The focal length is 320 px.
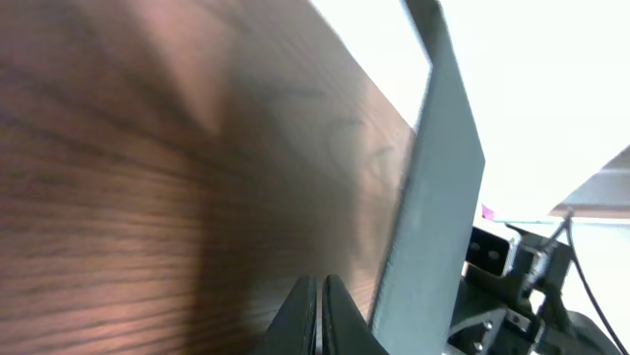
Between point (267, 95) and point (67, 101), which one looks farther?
point (267, 95)

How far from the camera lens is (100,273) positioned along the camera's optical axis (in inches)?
4.76

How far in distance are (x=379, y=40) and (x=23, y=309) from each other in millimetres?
348

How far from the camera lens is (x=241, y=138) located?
0.626 ft

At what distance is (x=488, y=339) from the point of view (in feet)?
0.94

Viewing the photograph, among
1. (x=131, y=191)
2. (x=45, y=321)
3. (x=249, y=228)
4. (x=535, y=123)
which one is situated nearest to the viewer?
(x=45, y=321)

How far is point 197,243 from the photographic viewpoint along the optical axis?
6.34 inches

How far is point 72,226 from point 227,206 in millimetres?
77

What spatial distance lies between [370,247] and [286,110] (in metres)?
0.22

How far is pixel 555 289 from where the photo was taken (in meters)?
0.33

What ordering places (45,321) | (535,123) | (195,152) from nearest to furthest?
(45,321) < (195,152) < (535,123)

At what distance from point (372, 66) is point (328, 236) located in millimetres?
221

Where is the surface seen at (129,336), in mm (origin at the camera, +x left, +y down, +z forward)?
(77, 65, 130)

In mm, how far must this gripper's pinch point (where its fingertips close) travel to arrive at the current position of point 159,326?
90

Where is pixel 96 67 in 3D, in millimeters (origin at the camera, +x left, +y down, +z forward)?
(84, -42, 121)

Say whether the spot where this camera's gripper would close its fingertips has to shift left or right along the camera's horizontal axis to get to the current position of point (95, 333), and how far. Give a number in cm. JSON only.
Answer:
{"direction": "left", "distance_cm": 8.2}

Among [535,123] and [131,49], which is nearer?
[131,49]

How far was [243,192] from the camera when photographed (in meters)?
0.19

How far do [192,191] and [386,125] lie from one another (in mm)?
342

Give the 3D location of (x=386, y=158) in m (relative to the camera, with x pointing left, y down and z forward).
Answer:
(-0.096, -0.027, 0.447)

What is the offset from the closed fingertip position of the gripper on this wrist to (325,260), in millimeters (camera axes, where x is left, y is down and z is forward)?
(-8, 39, 186)

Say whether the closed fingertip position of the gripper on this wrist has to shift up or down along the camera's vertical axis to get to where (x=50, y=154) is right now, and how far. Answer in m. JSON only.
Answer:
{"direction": "up", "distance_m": 0.042}

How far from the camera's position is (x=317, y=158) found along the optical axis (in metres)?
0.27

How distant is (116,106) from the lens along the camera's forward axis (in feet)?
0.42

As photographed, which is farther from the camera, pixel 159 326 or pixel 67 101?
pixel 159 326

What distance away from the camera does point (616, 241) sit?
147.4cm

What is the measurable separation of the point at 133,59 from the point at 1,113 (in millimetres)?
51
